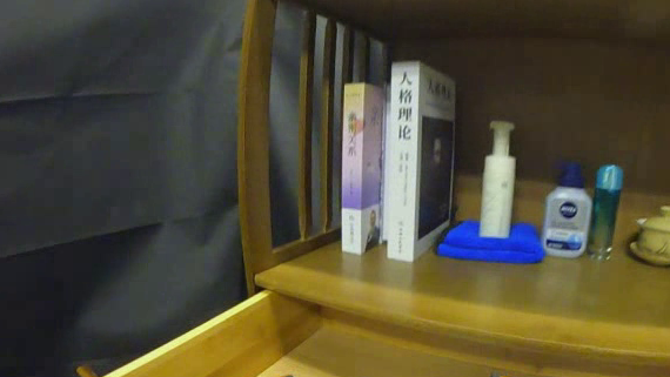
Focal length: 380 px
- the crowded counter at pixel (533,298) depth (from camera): 31 centimetres
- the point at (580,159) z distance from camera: 50 centimetres
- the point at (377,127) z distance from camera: 48 centimetres
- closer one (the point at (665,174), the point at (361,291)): the point at (361,291)
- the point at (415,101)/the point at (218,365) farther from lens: the point at (415,101)
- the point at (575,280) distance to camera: 35 centimetres
